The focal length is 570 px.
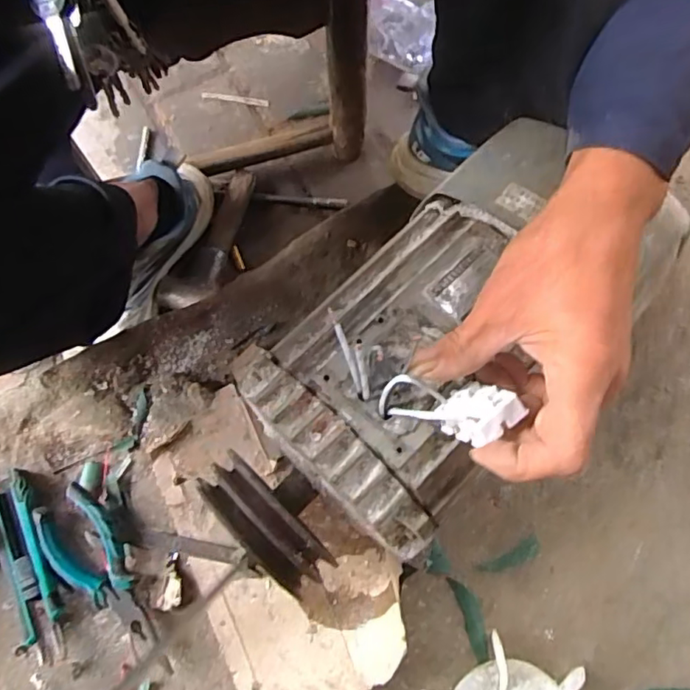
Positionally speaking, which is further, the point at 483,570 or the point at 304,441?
the point at 483,570

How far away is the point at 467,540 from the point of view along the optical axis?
0.482 metres

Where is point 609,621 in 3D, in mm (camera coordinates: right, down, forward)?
(211, 221, 469)

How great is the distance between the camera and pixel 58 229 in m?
0.442

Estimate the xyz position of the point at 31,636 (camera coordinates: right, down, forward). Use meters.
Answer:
(-0.243, 0.225, 0.436)

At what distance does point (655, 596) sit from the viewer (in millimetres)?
475

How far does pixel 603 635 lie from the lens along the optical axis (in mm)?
467

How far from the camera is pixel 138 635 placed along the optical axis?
440 millimetres

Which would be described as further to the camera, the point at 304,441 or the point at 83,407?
the point at 83,407

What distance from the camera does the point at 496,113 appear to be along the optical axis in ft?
1.453

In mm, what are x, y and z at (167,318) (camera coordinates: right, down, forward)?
(-172, -26, 548)

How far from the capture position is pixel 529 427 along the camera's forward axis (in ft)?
1.007

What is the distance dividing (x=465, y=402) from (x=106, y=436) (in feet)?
1.086

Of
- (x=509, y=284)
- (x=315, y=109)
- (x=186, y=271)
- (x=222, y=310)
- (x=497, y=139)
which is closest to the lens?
(x=509, y=284)

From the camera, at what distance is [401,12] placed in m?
0.817

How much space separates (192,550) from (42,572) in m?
0.116

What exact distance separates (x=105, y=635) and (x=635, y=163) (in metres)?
0.493

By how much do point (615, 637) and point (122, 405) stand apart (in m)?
0.452

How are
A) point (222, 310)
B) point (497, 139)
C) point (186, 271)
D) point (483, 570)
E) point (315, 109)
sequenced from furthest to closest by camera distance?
point (315, 109) > point (186, 271) > point (222, 310) > point (483, 570) > point (497, 139)

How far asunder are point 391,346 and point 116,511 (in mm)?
288

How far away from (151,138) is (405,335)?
59.2 centimetres

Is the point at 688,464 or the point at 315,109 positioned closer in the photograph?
the point at 688,464

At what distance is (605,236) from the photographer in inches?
10.66
